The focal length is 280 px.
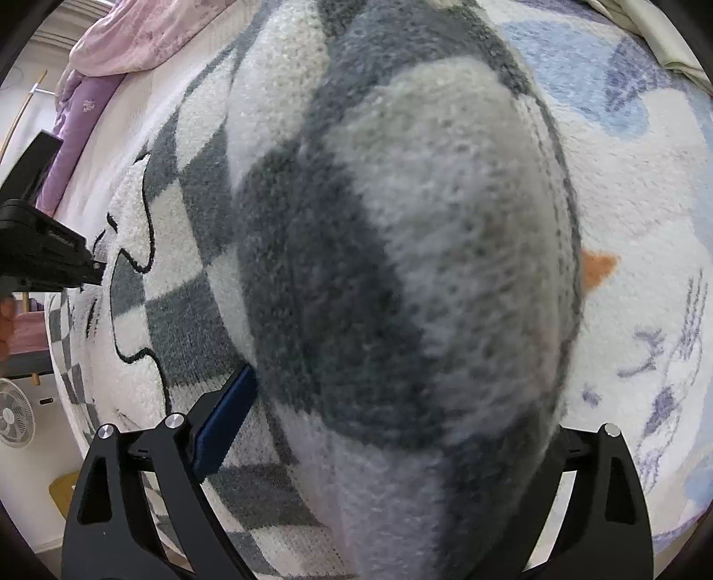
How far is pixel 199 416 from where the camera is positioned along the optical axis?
0.244 ft

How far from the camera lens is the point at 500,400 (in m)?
0.045

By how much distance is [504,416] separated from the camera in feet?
0.148

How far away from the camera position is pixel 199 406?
7.9 centimetres

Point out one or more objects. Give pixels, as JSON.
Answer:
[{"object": "white fan", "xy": [16, 417]}]

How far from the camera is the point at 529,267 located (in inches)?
1.77

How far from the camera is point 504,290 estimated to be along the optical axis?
0.148 ft

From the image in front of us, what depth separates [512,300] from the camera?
45 millimetres

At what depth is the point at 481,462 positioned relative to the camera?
0.149 feet

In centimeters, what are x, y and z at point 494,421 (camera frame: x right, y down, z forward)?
(2.8, 2.7, 4.5)
